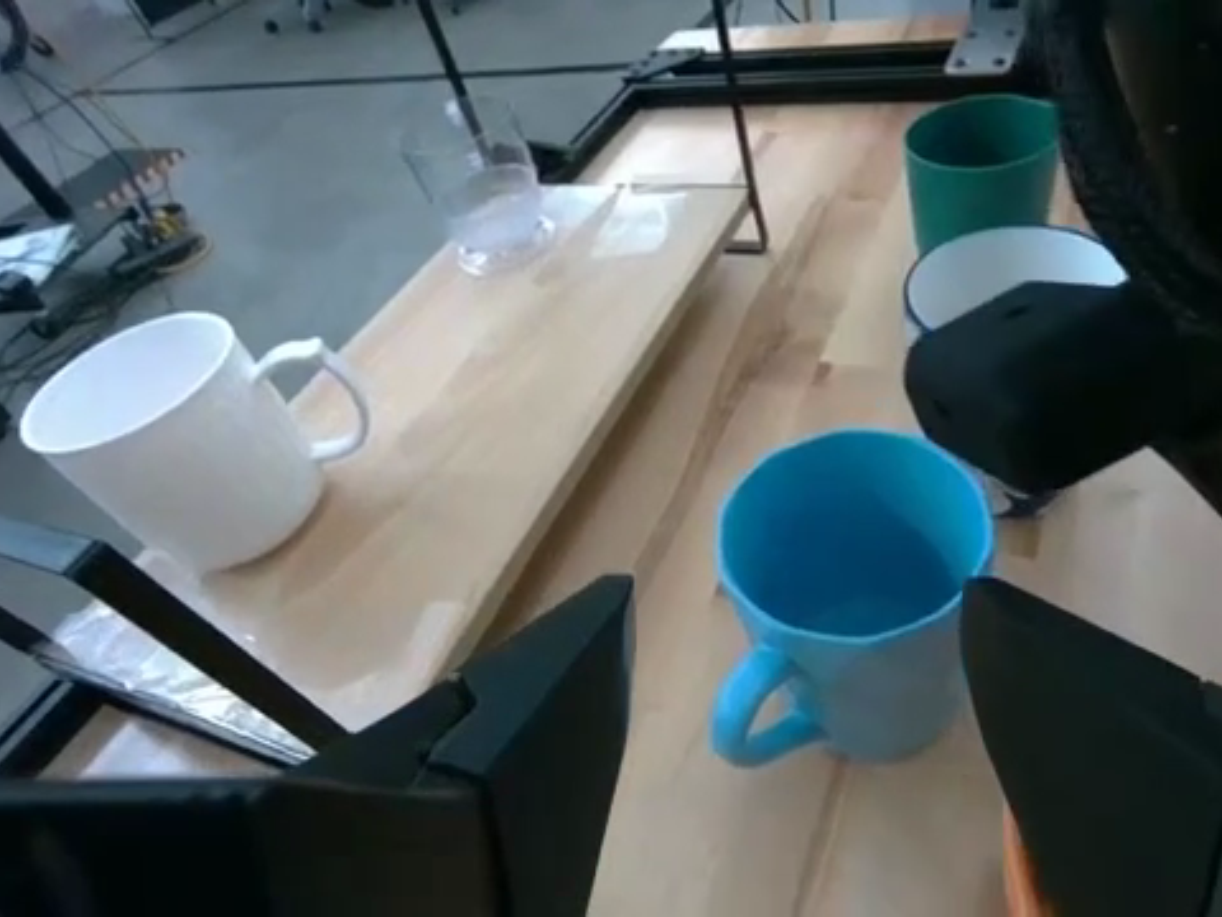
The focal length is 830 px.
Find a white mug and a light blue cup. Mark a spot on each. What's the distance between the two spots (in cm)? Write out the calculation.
White mug: pixel (161, 424), depth ≈ 31.2 cm
Light blue cup: pixel (856, 531), depth ≈ 31.7 cm
Difference across the image ≈ 26.9 cm
Depth difference = 31.7 − 31.2 = 0.5 cm
Total distance = √(difference across the image² + depth difference²) = √(26.9² + 0.5²) = 26.9 cm
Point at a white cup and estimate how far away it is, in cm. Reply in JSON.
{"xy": [986, 263], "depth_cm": 34.3}
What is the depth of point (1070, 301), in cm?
17.0
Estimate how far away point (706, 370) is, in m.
0.48
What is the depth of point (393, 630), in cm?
33.6
